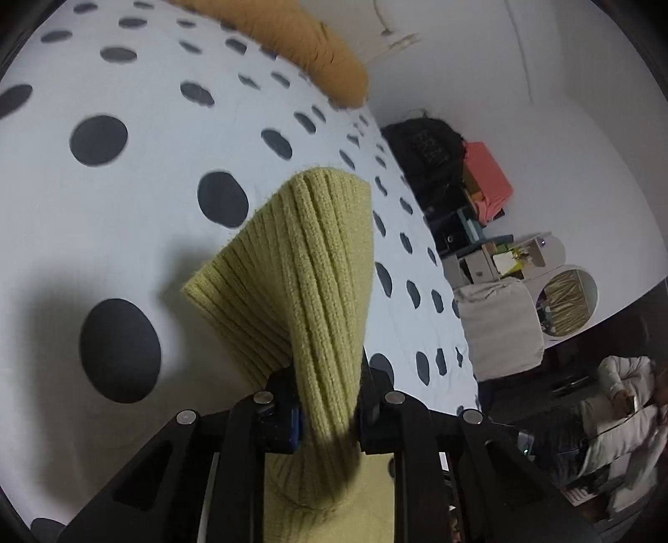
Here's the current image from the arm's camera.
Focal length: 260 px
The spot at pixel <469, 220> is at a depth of 1470 mm.
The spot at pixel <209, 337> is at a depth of 158 mm.
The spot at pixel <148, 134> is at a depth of 164 mm.
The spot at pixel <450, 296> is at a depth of 731 mm.
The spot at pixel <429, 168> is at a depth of 1350 mm.
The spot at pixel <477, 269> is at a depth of 1403 mm.
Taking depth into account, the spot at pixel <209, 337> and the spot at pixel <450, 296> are 731 mm apart.
